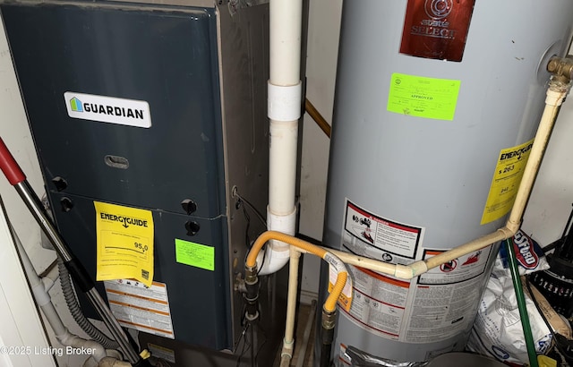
Estimate the camera's range to the flexible gas connector near [307, 249].
A: 2.12 m
B: 1.35 m

B: 1.35 m

Guess the length of the guardian logo sticker near [107, 109].
A: 0.12 m
B: 0.29 m
C: 0.19 m
D: 0.08 m

C: 0.19 m

Depth of the guardian logo sticker near [107, 109] from the viewer?
A: 0.53 m
B: 0.81 m
C: 1.24 m
D: 0.35 m

C: 1.24 m

